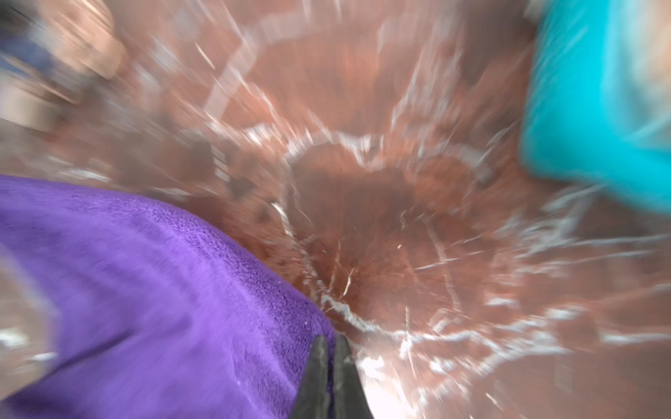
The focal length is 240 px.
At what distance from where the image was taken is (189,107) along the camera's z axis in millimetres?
231

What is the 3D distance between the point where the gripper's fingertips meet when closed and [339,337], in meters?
0.008

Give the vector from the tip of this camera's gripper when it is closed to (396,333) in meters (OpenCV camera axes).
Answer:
(0.052, 0.034, 0.080)

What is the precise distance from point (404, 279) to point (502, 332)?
7.0 centimetres

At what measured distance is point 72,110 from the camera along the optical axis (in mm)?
266

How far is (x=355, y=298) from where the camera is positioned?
18.3cm

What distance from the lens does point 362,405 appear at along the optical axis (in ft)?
0.200

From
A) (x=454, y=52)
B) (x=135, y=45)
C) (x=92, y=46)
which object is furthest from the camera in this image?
(x=135, y=45)

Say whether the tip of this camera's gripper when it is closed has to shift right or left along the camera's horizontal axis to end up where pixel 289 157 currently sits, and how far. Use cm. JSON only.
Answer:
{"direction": "left", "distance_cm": 3.1}

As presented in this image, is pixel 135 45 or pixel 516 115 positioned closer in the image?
pixel 516 115

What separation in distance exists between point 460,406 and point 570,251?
0.403 feet

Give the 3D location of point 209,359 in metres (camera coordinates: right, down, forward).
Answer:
(-0.098, 0.116, 0.197)

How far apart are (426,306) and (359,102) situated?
15.7 centimetres

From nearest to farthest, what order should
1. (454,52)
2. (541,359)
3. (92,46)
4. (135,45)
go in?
(541,359)
(454,52)
(92,46)
(135,45)

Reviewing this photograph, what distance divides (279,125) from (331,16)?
0.100 metres

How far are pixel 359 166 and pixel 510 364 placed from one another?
0.541 ft

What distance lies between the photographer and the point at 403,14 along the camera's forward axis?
192 mm

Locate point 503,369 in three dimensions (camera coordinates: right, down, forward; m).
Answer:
(0.119, 0.100, 0.159)

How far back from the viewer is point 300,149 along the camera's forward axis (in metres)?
0.202

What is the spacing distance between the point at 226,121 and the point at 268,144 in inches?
1.91

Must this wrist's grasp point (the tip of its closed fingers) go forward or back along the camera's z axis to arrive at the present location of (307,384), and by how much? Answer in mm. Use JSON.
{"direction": "back", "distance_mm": 27}

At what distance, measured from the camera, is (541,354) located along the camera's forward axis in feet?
0.508

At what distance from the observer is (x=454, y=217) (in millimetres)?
172

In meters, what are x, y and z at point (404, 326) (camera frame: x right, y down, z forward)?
(0.057, 0.080, 0.174)

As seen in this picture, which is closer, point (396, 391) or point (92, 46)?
point (396, 391)

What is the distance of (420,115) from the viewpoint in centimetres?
18.3

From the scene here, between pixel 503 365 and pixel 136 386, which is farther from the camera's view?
pixel 136 386
